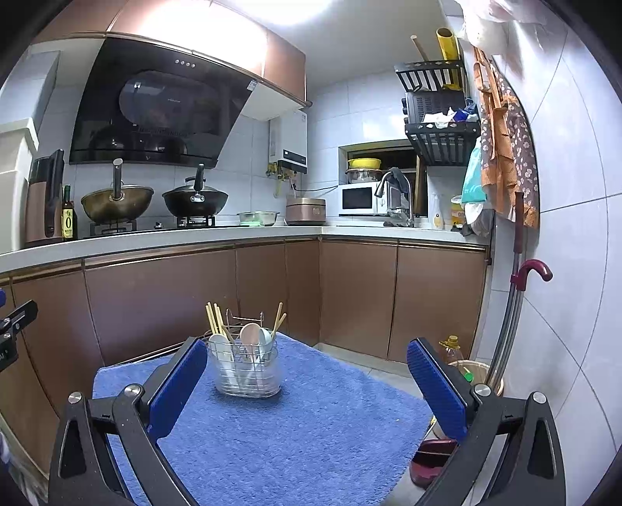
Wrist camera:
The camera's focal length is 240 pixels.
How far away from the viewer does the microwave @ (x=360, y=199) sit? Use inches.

Around 67.0in

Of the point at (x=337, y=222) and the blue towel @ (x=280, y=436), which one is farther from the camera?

The point at (x=337, y=222)

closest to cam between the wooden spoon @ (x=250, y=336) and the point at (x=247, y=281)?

The wooden spoon @ (x=250, y=336)

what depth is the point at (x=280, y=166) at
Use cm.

Around 166.7cm

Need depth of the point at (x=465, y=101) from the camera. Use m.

Around 0.787m

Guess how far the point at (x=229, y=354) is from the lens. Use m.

Around 0.422m

